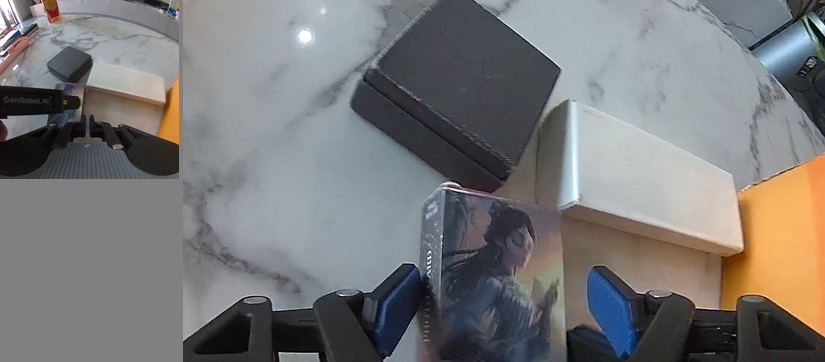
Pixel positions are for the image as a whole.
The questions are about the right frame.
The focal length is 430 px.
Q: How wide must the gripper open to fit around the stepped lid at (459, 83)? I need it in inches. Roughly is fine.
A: 3 in
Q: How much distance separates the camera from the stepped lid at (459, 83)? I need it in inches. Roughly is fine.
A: 7 in
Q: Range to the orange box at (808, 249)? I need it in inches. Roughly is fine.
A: 8 in
